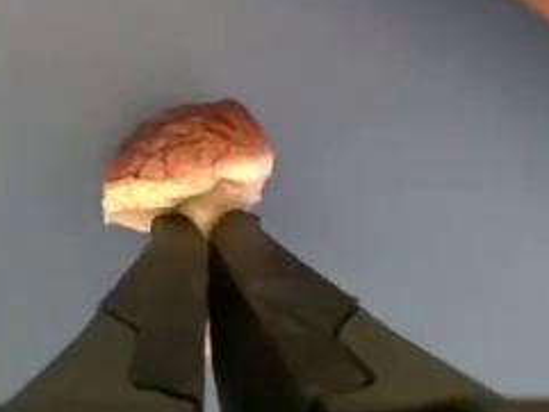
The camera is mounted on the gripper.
Prompt: i need the depth for the point at (14, 285)
Use centimeters. Roughly is fine. Tell me briefly.
Response: Measured from the camera, the point at (14, 285) is 11 cm away.

Prompt: Kindly provide the distance between the point at (354, 326) and the point at (228, 226). Use centimeters. Roughly is fine. Tell me briefly.
Response: The point at (354, 326) and the point at (228, 226) sit about 3 cm from each other.

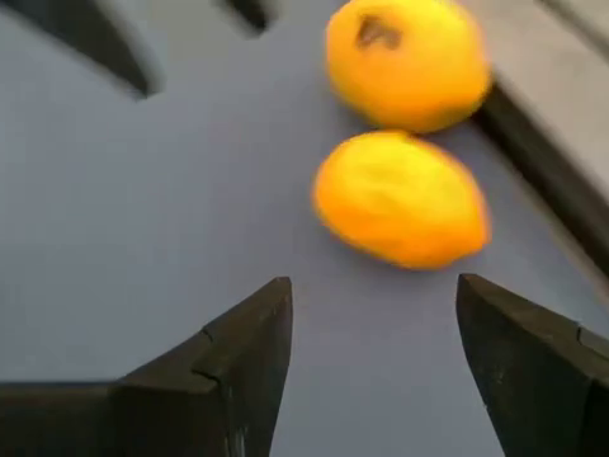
Prompt: i need the depth for the point at (307, 141)
Use centimeters. Roughly is fine. Tell me briefly.
Response: Measured from the camera, the point at (307, 141) is 24 cm away.

Prompt: Kindly provide the distance between the point at (20, 306) and the point at (352, 66). Use centimeters. Roughly is fine. Tell me briefly.
Response: The point at (20, 306) and the point at (352, 66) sit about 20 cm from each other.

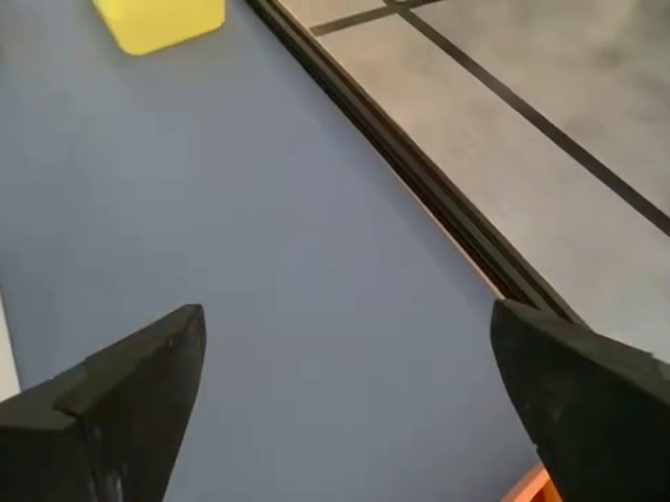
Prompt: i need the depth for the point at (228, 399)
Use centimeters. Roughly is fine. Tell me briefly.
Response: Measured from the camera, the point at (228, 399) is 27 cm away.

Prompt: Kindly provide the distance between the point at (115, 363) and the point at (621, 414). Use centimeters. Roughly is fine. Tell me briefly.
Response: The point at (115, 363) and the point at (621, 414) sit about 8 cm from each other.

